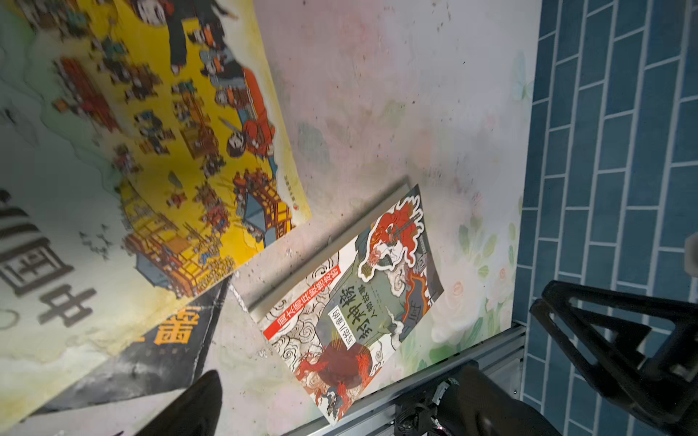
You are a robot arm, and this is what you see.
EE-frame vertical error the yellow illustrated book at (170, 132) (cm)	7.2 up
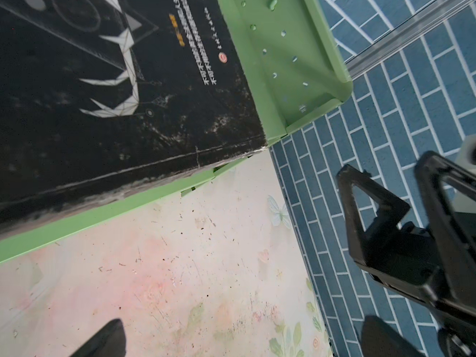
EE-frame vertical error the black paperback at (55, 64) (cm)	8.4 up
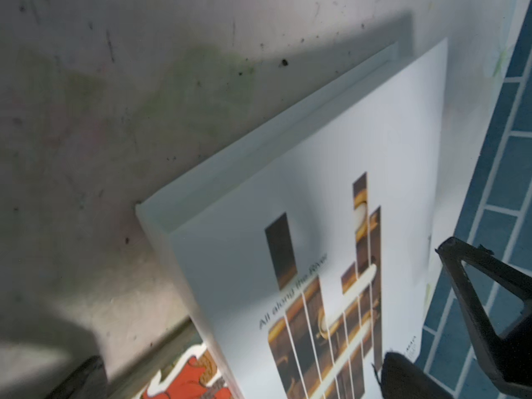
EE-frame vertical error the cover at (331, 190) (cm)	4.2 up
